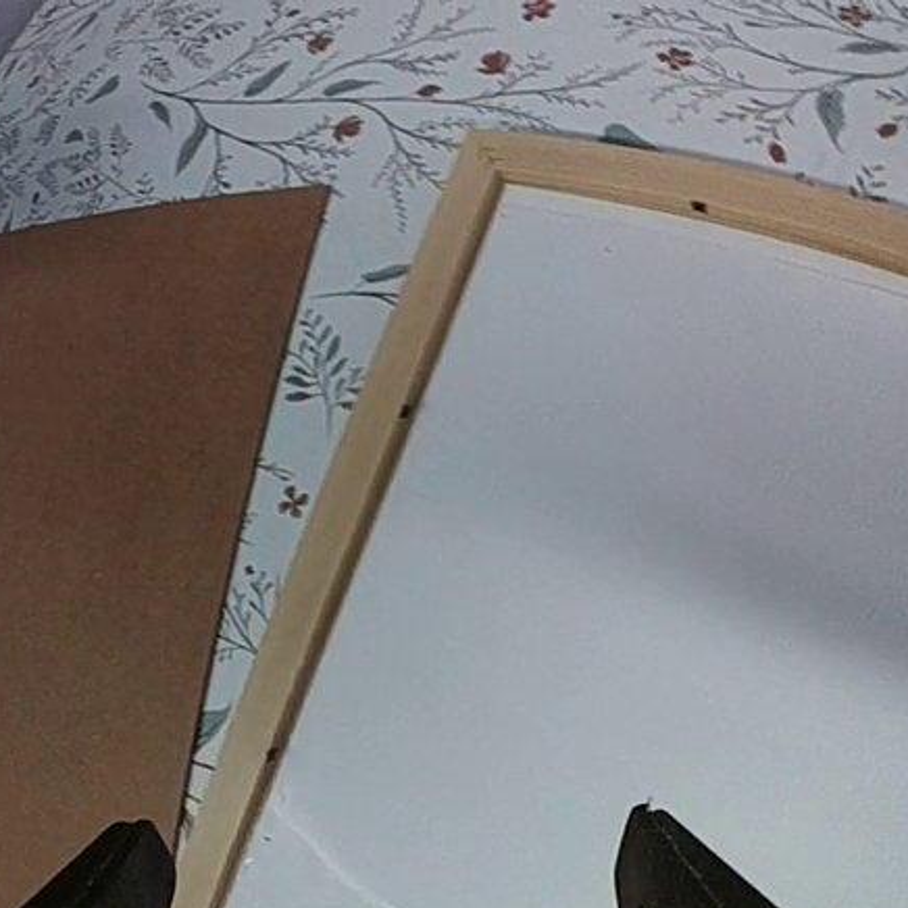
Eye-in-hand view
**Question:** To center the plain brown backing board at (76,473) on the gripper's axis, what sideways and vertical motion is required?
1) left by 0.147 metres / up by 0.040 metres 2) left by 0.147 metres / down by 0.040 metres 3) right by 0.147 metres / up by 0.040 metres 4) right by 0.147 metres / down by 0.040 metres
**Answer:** 2

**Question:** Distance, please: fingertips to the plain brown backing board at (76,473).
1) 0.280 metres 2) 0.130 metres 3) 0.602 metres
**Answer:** 1

